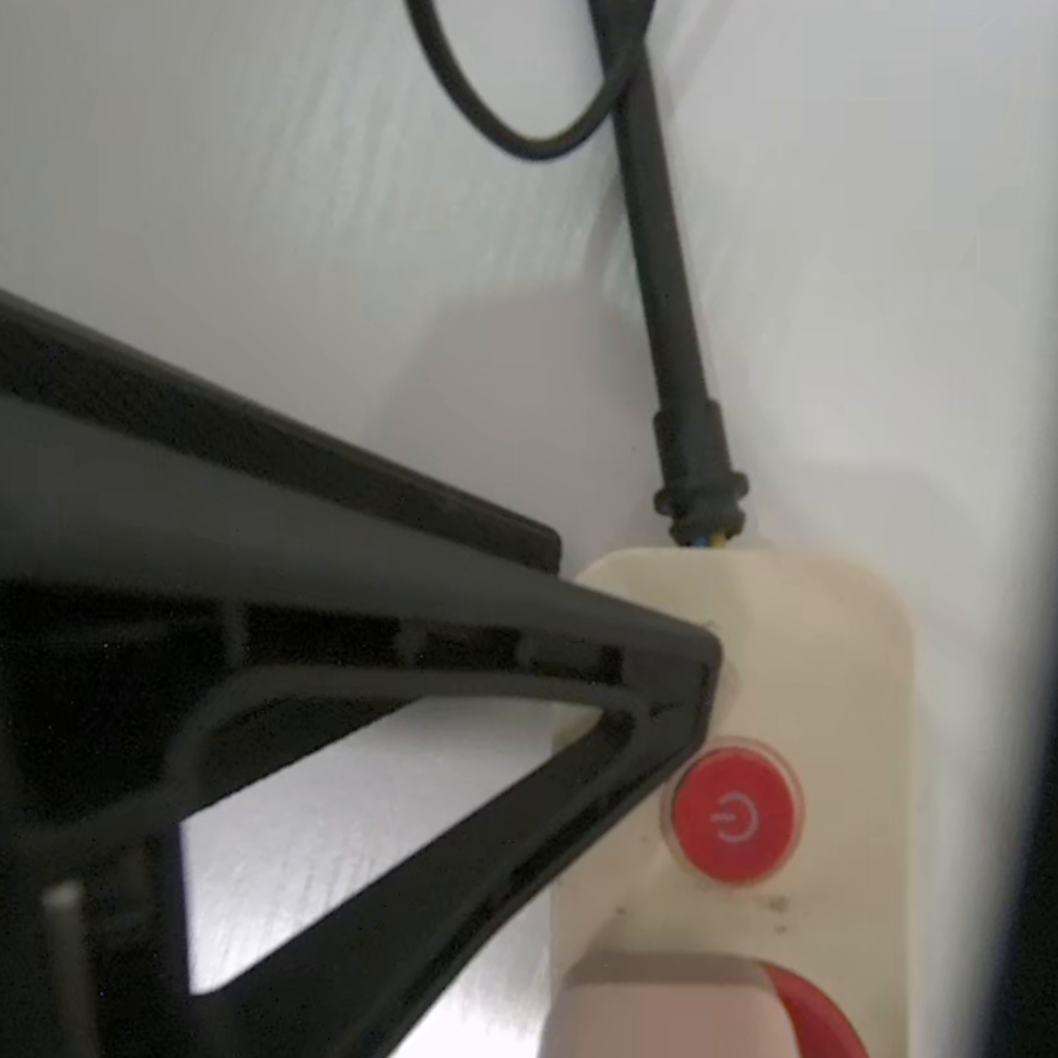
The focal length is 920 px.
1. the red switch near [737, 791], width
0.015 m
